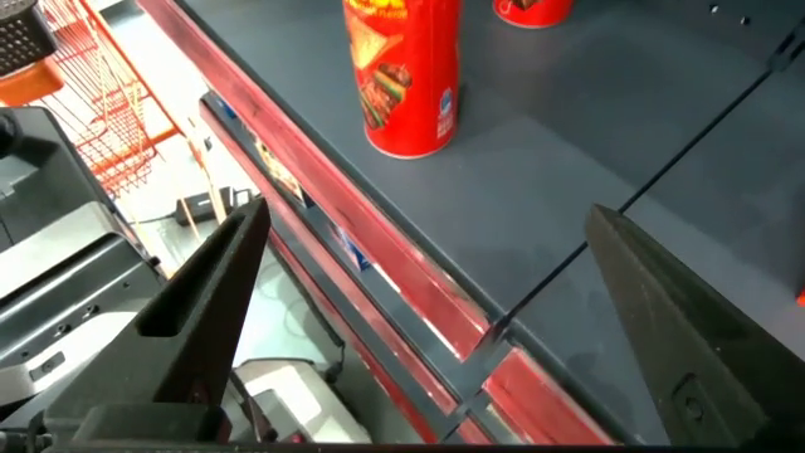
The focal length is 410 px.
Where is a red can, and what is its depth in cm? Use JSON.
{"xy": [404, 30], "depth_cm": 20.3}
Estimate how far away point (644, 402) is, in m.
0.206
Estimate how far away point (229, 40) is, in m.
0.394
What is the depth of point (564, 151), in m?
0.290
